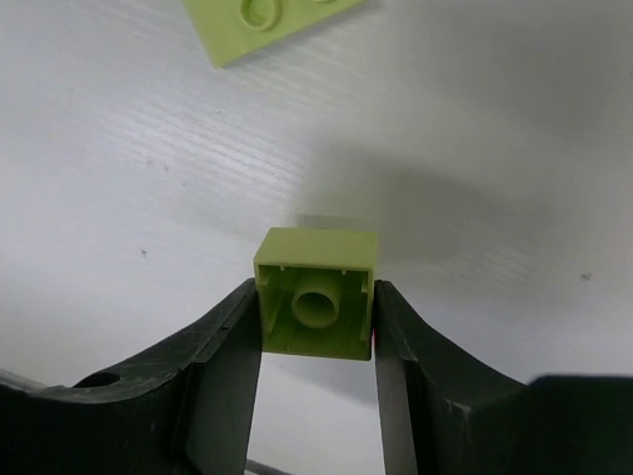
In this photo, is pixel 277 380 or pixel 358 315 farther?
pixel 277 380

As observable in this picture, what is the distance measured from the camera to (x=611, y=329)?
15.6 cm

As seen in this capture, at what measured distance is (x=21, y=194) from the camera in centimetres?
17.4

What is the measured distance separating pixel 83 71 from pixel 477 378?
0.141 metres

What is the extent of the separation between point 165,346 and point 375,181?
8.1 centimetres

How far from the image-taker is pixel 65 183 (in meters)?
0.169

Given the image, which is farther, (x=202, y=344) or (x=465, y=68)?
(x=465, y=68)

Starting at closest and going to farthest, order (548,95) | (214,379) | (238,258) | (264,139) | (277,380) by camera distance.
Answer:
(214,379), (548,95), (264,139), (238,258), (277,380)

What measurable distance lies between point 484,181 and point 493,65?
0.108 ft

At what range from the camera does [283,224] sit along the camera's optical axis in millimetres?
161

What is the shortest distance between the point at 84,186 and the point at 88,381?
0.358ft

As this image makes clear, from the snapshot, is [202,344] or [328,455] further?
[328,455]

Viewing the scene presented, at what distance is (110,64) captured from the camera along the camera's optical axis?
0.483ft

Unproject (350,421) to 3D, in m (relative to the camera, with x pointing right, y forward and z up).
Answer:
(0.014, 0.196, -0.073)

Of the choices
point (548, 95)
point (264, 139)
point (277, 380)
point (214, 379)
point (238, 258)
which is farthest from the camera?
point (277, 380)

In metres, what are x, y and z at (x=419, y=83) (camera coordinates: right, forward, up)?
(0.028, 0.133, 0.043)

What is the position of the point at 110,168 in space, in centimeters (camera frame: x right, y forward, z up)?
(-6.7, 16.3, 2.3)

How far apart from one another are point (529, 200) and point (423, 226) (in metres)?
0.032

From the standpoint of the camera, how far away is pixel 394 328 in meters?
0.102

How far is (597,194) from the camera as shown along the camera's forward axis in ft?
0.451

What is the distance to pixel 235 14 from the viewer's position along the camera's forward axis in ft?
0.386

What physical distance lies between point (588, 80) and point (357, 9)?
0.064 m

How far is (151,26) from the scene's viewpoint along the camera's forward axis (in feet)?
0.459
